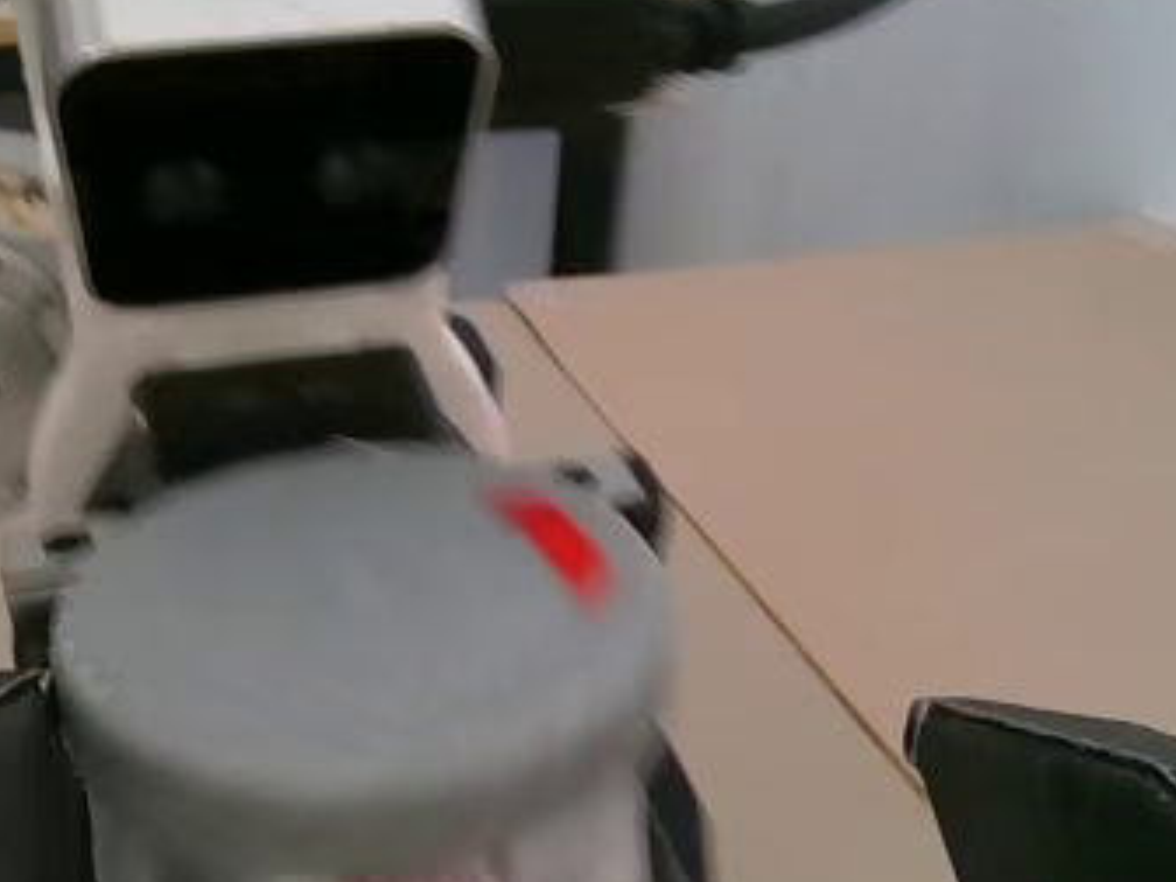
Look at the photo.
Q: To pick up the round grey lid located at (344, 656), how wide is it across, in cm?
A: About 4.5 centimetres, judging by the image.
